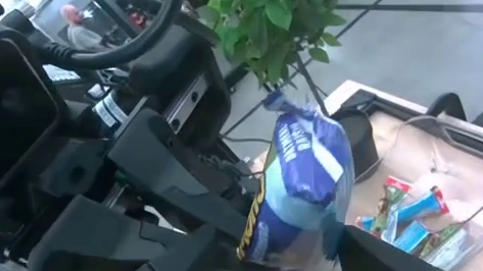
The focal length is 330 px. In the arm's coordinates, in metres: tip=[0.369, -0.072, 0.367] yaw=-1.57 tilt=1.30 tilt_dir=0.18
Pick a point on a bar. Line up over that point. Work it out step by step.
Bar: pixel (303, 193)
Where the gripper would land: (280, 236)
Gap right in the picture: about 0.019 m
Gap up in the picture: about -0.010 m (as if seen from straight overhead; perspective puts the point's pixel above the landing spot)
Picture right, in the arm's axes = (cos(yaw), sin(yaw)) = (cos(-1.57), sin(-1.57)) = (0.001, -1.000)
Picture up, in the arm's axes = (-sin(yaw), cos(yaw)) = (1.000, 0.001)
Move = gap right * picture right + gap up * picture up = 0.019 * (0.001, -1.000) + (-0.010) * (1.000, 0.001) = (-0.010, -0.019) m
Goal = tip + move = (0.369, -0.072) + (-0.010, -0.019) = (0.359, -0.091) m
Length of the move = sqrt((-0.010)^2 + (-0.019)^2) = 0.021 m
Lined up already (within 0.02 m)? 0.021 >= 0.02, so no
